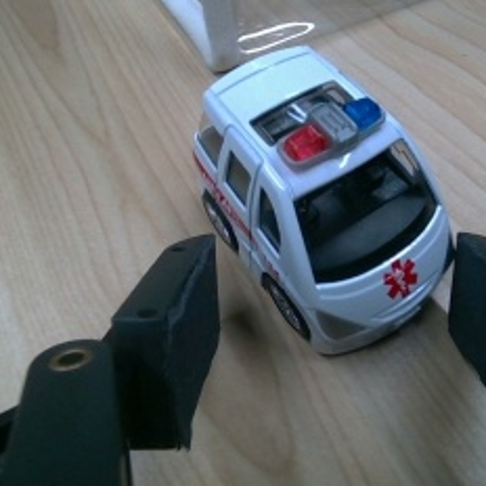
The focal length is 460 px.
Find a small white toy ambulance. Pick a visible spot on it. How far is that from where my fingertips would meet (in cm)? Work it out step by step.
Where the fingertips would meet: at (332, 261), depth ≈ 11.2 cm
Small white toy ambulance: at (323, 197), depth ≈ 8.0 cm
Ahead = object depth − fingertip depth = 8.0 − 11.2 = -3.2 cm
Right of the fingertips ≈ -0.4 cm
Down from the fingertips ≈ -1.3 cm
Total distance = √(ahead² + right² + down²) = √((-3.2)² + (-0.4)² + (-1.3)²) = 3.5 cm
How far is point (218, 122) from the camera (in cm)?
8.4
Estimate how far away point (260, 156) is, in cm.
7.8
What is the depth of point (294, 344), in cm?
10.6
